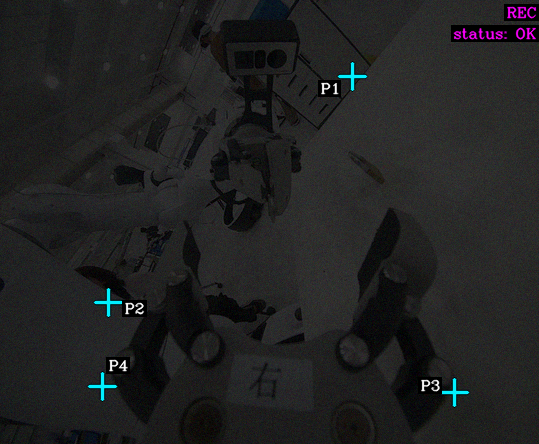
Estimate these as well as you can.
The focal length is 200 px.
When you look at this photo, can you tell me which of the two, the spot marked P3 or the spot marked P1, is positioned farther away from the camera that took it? The spot marked P1.
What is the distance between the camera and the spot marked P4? 27.4 cm.
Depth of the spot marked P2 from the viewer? 35.5 cm.
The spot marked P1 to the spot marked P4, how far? 246.1 cm.
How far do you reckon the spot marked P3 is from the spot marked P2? 50.8 cm.
